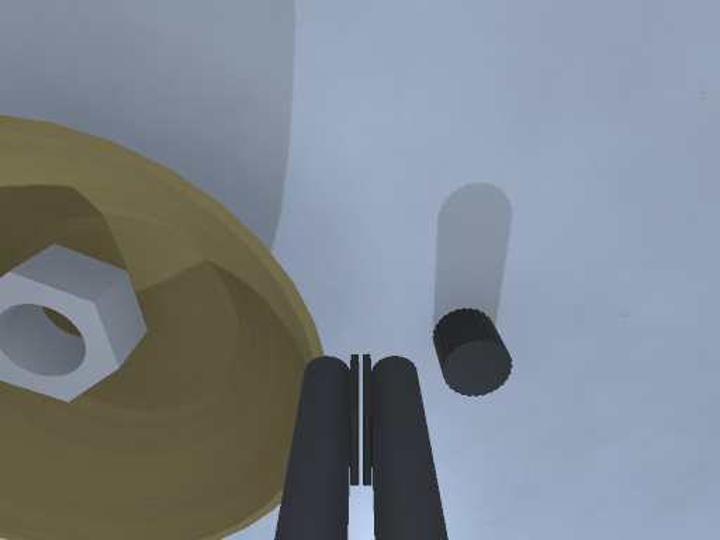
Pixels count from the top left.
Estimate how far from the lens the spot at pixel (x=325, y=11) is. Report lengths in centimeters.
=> That's 11.5 centimeters.
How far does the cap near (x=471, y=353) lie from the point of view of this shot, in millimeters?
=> Close to 138 millimeters.
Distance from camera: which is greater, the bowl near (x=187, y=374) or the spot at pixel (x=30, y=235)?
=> the bowl near (x=187, y=374)
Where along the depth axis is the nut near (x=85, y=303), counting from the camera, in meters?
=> I'd say 0.122 meters.
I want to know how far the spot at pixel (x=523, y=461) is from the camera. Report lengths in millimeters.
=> It's 185 millimeters away.
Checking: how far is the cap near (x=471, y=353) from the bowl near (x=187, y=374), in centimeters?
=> Estimated: 9.9 centimeters.
